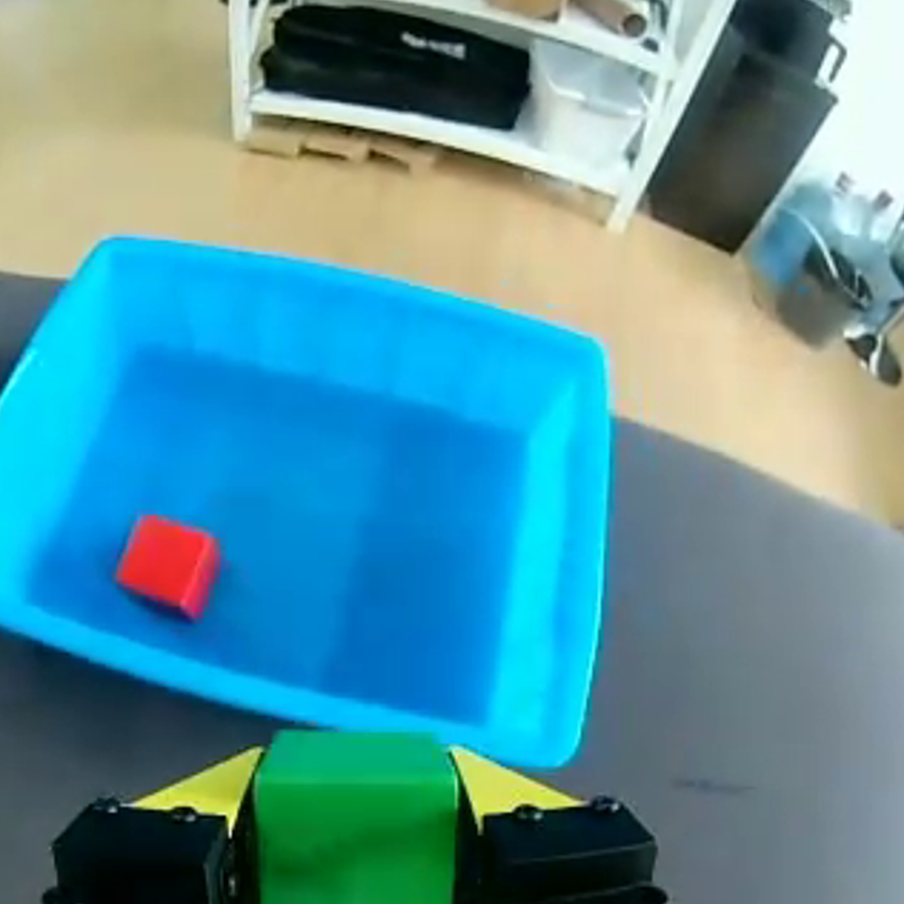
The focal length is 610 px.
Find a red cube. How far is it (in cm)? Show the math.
Location: (170, 559)
Endpoints: (155, 599), (185, 527)
Size in the image = sqrt((185 - 155)^2 + (599 - 527)^2) = 78 px
True size: about 2.9 cm
Distance from the camera = focal length * true size / size in the image = 610 * 2.9 / 78 = 22.7 cm
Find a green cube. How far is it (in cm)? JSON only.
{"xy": [356, 805], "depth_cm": 9.1}
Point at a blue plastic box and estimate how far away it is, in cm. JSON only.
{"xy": [387, 447], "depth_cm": 28.2}
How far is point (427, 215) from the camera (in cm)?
135.8
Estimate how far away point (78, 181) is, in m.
1.327
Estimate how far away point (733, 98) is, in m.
1.043
